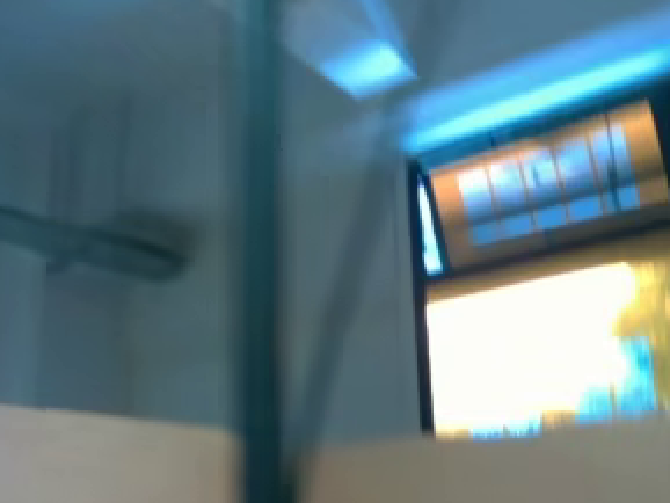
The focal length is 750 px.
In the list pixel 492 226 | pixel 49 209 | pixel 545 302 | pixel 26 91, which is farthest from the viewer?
pixel 49 209

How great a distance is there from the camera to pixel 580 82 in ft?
9.511

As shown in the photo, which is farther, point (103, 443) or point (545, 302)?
point (545, 302)

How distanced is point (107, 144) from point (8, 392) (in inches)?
54.75

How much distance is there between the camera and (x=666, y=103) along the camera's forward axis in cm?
289.9

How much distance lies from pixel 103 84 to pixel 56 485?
2.971 metres

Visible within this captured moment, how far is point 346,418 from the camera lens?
11.183ft

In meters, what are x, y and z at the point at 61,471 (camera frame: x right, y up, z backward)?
(-0.372, -0.309, -1.119)

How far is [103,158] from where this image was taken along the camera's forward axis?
4.196 m

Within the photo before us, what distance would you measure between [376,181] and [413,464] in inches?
98.99

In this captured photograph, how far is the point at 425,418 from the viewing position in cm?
321.3

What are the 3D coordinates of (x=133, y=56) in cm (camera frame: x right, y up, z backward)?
(-84.9, 84.3, -358.5)

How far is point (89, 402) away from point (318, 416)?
1.505 m

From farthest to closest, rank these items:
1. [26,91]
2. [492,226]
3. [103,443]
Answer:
[26,91], [492,226], [103,443]

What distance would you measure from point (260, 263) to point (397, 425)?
3.063 meters

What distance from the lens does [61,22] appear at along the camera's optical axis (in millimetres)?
3350

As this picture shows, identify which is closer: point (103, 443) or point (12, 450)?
point (12, 450)

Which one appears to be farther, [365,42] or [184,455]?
[365,42]

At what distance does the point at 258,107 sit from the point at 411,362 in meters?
3.040

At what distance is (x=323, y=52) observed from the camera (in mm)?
2921

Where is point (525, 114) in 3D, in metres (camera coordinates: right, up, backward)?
(0.810, 0.583, -3.154)

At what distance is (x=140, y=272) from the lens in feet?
14.226

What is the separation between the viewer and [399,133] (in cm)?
335.9
